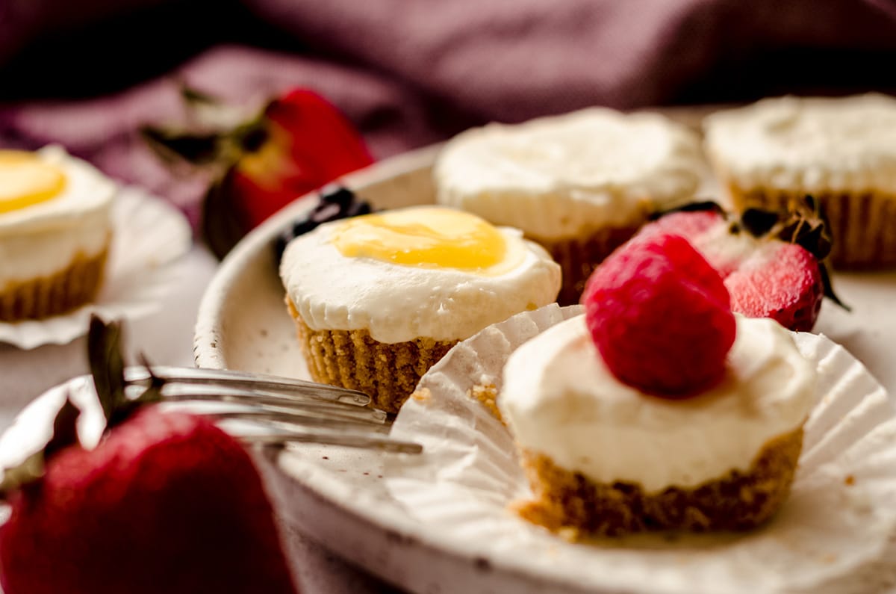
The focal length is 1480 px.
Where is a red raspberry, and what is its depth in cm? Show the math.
Position in the image: (659, 316)
Edge pixels: (626, 244), (697, 391)
Apparent span = √((697 - 626)² + (391 - 244)²) = 163 px
Physical span ≈ 2.4 cm
Distance = focal length · physical span / apparent span = 1480 · 2.4 / 163 = 21.8 cm
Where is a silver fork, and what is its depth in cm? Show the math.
Position in the image: (274, 406)
Edge pixels: (124, 370), (422, 449)
Apparent span = √((422 - 124)² + (449 - 370)²) = 308 px
Physical span ≈ 5.0 cm
Distance = focal length · physical span / apparent span = 1480 · 5.0 / 308 = 24.0 cm
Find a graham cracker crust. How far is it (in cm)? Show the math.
Position in the image: (667, 505)
Edge pixels: (514, 508), (788, 486)
Apparent span = √((788 - 514)² + (508 - 486)²) = 275 px
Physical span ≈ 4.1 cm
Distance = focal length · physical span / apparent span = 1480 · 4.1 / 275 = 22.1 cm
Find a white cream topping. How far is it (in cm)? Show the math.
Position in the image: (651, 425)
Edge pixels: (501, 409), (810, 404)
Apparent span = √((810 - 501)² + (409 - 404)²) = 309 px
Physical span ≈ 4.6 cm
Distance = focal length · physical span / apparent span = 1480 · 4.6 / 309 = 22.0 cm
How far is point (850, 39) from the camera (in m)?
0.402
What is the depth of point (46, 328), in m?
0.355
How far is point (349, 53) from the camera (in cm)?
47.7
